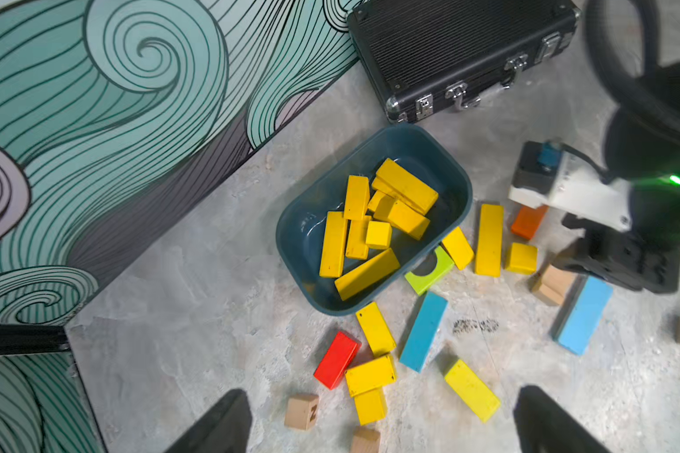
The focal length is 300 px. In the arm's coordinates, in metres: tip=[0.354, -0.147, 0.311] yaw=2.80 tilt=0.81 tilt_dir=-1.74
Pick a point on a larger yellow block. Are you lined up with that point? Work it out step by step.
Larger yellow block: pixel (488, 255)
Spot straight below the gripper: (424, 349)
Error right in the image ≈ 0.086 m
Error up in the image ≈ 0.106 m
Image right, in the arm's axes = (cos(yaw), sin(yaw)) = (cos(2.80), sin(2.80)) = (-0.942, 0.335)
Image up, in the arm's axes = (-sin(yaw), cos(yaw)) = (-0.335, -0.942)
Move = error right × image right + error up × image up = 0.086 × (-0.942, 0.335) + 0.106 × (-0.335, -0.942) = (-0.117, -0.071) m
Target = tip + move = (0.354, -0.147) + (-0.117, -0.071) = (0.237, -0.218) m
Distance to move = √((-0.117)² + (-0.071)²) = 0.137 m
Lined up (within 0.02 m)? 0.137 ≥ 0.02, so no
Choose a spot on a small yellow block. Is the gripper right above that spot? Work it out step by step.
Small yellow block: pixel (335, 224)
Spot straight below the gripper: (424, 349)
Error right in the image ≈ -0.119 m
Error up in the image ≈ 0.156 m
Image right, in the arm's axes = (cos(yaw), sin(yaw)) = (cos(2.80), sin(2.80)) = (-0.942, 0.335)
Image up, in the arm's axes = (-sin(yaw), cos(yaw)) = (-0.335, -0.942)
Move = error right × image right + error up × image up = -0.119 × (-0.942, 0.335) + 0.156 × (-0.335, -0.942) = (0.060, -0.187) m
Target = tip + move = (0.354, -0.147) + (0.060, -0.187) = (0.414, -0.334) m
Distance to move = √(0.060² + (-0.187)²) = 0.196 m
Lined up (within 0.02 m)? 0.196 ≥ 0.02, so no
